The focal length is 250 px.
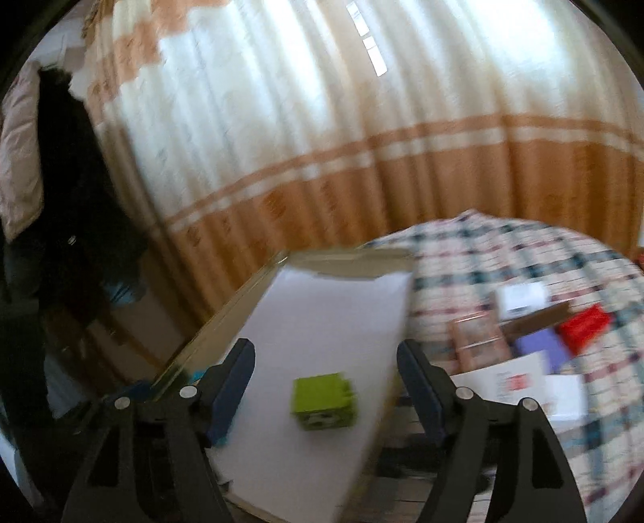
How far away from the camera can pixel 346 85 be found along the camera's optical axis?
43.7cm

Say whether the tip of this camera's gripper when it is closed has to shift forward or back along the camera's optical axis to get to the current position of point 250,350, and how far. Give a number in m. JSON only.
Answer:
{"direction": "back", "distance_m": 0.021}

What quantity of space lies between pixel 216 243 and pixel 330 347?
0.786 metres

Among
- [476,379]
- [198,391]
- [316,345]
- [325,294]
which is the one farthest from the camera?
[325,294]

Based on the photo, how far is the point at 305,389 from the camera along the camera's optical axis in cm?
16.4

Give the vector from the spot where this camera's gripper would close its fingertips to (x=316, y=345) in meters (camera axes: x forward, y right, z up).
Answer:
(0.114, -0.010, -0.033)

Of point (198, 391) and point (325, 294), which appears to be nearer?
point (198, 391)

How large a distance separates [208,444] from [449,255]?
0.339 meters

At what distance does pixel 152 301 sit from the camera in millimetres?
1080

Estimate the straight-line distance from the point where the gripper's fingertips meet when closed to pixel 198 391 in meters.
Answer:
0.073

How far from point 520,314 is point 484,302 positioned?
5.4cm

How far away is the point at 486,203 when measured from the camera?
1.519ft

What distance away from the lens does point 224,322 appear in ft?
0.860

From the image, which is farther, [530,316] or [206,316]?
[206,316]

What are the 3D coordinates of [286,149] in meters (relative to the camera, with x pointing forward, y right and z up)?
(0.634, -0.108, 0.366)

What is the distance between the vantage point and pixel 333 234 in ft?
2.097

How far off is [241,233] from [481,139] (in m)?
0.732

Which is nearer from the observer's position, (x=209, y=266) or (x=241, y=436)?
(x=241, y=436)

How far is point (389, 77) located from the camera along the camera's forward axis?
39.5 cm

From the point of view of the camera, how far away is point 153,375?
2.407 ft

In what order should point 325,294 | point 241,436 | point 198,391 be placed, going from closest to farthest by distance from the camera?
point 198,391, point 241,436, point 325,294

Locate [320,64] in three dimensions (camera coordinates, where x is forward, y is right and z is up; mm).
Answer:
(419, -10, 499)

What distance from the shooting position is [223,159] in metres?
0.649

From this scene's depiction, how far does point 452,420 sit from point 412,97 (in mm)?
570

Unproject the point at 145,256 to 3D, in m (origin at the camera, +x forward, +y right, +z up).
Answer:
(0.950, -0.852, 0.101)

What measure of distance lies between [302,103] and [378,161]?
24.3 centimetres

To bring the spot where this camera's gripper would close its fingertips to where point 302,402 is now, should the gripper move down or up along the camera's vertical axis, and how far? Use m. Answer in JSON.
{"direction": "down", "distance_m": 0.050}
